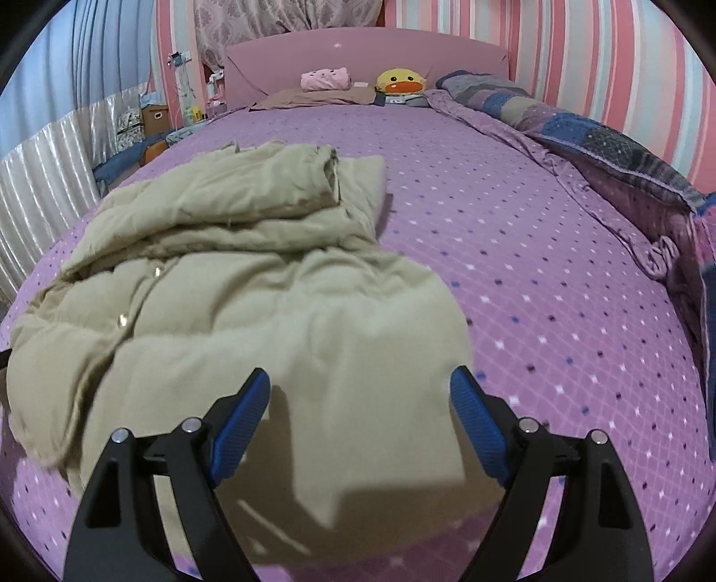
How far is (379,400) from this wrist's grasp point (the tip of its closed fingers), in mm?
17

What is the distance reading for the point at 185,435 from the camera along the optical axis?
0.060 metres

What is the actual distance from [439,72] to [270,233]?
1.713 meters

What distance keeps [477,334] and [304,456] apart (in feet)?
0.539

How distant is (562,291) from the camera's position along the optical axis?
0.243m

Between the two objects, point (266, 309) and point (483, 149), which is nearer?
point (266, 309)

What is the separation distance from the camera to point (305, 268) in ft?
0.685

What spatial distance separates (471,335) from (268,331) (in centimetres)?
15.4

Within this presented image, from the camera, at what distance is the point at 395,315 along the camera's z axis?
154mm

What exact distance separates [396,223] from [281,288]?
182 mm

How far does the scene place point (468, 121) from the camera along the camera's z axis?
2.751 feet

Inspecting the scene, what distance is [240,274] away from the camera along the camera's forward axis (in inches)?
7.88

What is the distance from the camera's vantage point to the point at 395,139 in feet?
2.035

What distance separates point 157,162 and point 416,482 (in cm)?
108.6

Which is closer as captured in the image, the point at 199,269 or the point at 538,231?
the point at 199,269

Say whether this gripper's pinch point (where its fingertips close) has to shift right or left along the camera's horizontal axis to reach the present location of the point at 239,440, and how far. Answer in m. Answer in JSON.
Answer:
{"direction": "left", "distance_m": 0.041}

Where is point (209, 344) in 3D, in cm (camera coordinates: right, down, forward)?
(-8.8, 2.9, 14.2)

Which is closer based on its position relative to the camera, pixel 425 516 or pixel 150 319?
pixel 425 516

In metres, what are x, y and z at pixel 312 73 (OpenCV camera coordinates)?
(-0.280, -1.282, 1.197)

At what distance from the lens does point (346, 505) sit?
94 mm

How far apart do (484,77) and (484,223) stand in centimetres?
141.7

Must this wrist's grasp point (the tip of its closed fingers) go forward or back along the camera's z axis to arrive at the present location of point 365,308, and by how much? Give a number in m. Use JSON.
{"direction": "forward", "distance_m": 0.030}

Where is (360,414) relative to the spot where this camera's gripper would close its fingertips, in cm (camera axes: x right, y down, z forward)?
(-0.1, 1.8, -1.3)

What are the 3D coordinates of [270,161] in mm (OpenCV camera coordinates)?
(-92, -136, 248)

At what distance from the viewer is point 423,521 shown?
0.297ft

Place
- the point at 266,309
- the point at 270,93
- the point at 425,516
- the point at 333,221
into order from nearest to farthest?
the point at 425,516, the point at 266,309, the point at 333,221, the point at 270,93

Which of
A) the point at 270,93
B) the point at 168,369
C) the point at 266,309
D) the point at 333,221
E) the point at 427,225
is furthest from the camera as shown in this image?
the point at 270,93
